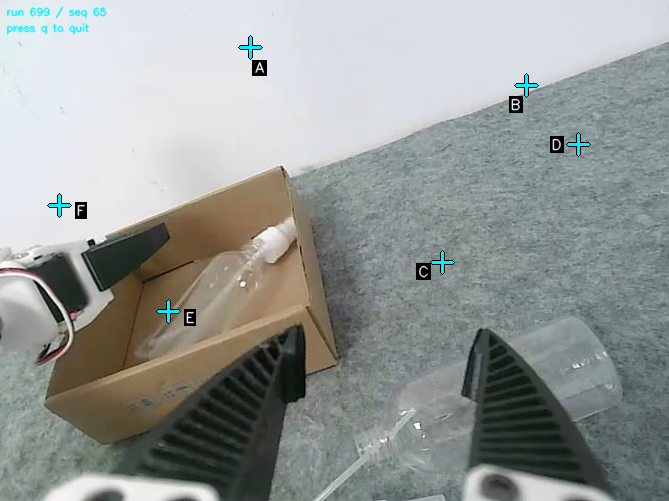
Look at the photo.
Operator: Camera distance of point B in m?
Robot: About 0.494 metres
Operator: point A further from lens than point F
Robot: No
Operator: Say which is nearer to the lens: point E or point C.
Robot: Point C
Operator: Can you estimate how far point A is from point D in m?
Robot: About 0.309 metres
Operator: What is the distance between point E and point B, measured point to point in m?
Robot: About 0.428 metres
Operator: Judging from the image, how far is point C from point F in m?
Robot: About 0.418 metres
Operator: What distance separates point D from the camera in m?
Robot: About 0.418 metres
